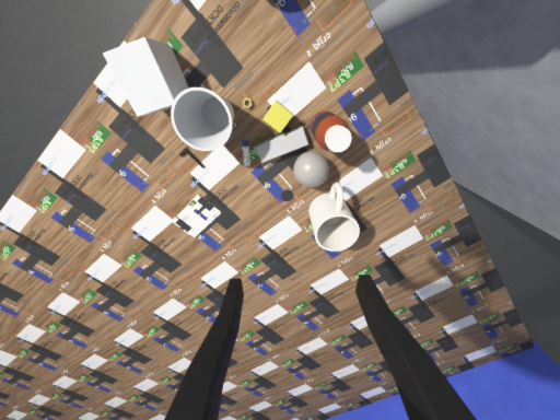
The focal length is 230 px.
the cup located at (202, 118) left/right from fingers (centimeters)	left by 12.6
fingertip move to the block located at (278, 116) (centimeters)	left by 1.0; up by 5.1; forward by 26.2
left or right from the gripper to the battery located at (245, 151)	left
